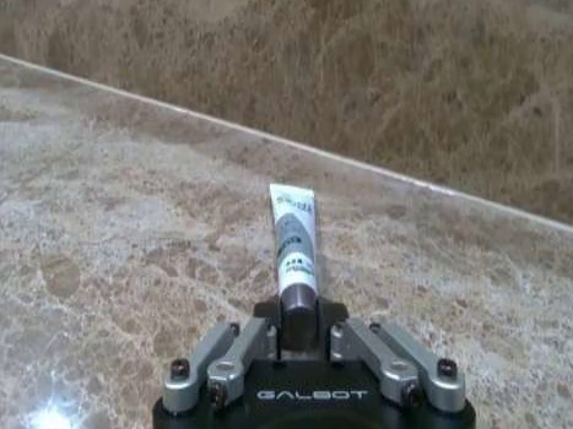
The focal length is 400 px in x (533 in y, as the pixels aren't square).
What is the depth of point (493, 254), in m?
0.264
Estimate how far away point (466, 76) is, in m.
0.278
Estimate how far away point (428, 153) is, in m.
0.308
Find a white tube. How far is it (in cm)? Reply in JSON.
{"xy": [292, 202], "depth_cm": 27.3}
